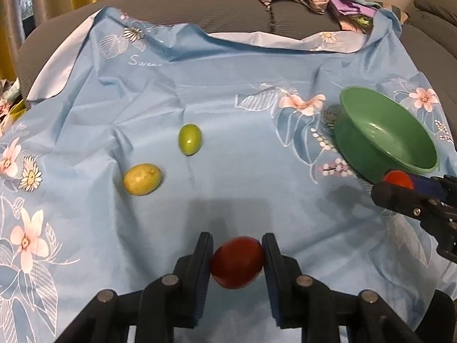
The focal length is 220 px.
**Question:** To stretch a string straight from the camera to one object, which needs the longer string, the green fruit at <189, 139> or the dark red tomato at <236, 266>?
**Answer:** the green fruit

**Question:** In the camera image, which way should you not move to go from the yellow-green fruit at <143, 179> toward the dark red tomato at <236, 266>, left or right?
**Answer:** left

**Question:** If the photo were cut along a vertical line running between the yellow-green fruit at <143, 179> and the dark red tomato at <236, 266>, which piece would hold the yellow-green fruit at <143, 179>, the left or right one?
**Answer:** left

